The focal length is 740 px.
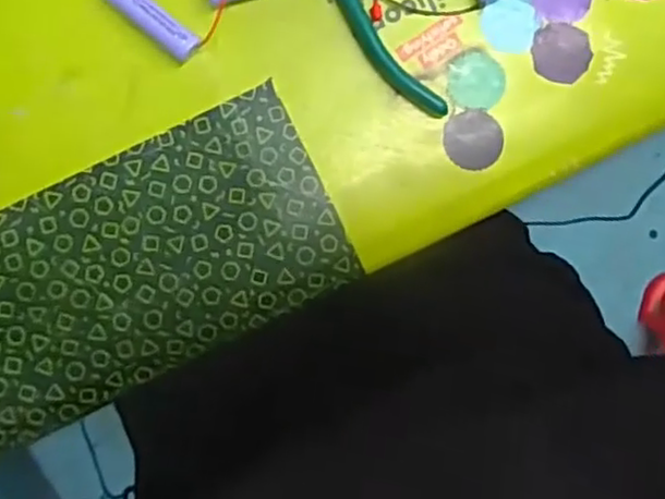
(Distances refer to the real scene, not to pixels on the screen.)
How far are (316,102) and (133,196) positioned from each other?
98mm

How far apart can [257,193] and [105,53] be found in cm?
9.9

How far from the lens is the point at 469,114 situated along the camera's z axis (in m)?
0.351

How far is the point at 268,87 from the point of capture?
1.138 feet

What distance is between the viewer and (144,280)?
13.79 inches

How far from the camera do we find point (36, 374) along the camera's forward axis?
352 millimetres

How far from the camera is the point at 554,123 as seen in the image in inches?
13.85

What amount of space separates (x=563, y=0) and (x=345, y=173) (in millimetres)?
137

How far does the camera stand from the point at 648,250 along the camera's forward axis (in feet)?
3.673

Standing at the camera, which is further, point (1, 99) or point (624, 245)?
point (624, 245)

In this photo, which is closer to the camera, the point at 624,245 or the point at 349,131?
the point at 349,131

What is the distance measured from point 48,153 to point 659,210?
3.195ft

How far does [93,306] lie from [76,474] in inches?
29.59

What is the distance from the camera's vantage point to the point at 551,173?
0.357 m

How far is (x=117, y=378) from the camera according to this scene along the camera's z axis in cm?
35.7

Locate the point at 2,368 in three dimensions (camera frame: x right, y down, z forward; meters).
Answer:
(-0.153, 0.054, 0.351)

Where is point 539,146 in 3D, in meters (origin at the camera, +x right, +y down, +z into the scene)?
(0.100, -0.050, 0.353)

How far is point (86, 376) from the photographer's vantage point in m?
0.354

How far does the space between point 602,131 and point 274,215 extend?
16.4 cm

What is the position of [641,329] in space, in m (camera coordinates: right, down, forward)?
(0.465, 0.118, 1.126)
